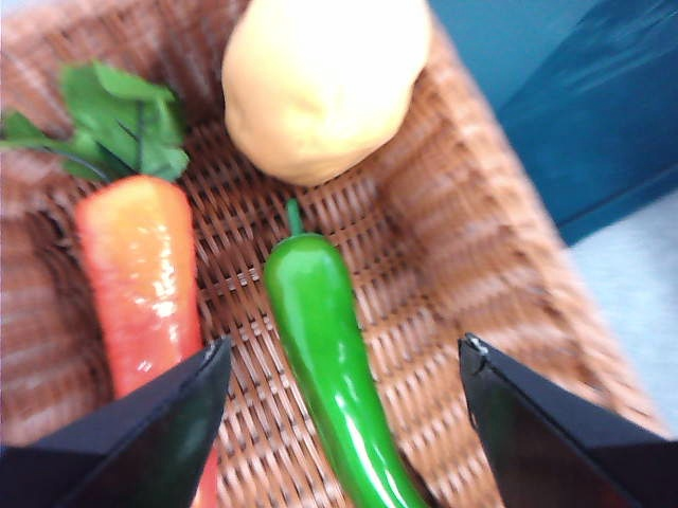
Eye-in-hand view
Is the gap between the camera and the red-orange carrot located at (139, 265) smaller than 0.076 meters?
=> Nope.
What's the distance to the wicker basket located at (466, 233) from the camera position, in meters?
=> Close to 0.189 meters.
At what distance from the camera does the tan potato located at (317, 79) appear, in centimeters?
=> Depth: 15.5 centimeters.
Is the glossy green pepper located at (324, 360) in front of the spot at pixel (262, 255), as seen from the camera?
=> Yep.
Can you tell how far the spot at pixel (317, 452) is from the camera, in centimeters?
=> About 20.0 centimeters from the camera.
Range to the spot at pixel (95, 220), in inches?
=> The depth is 6.7 inches.
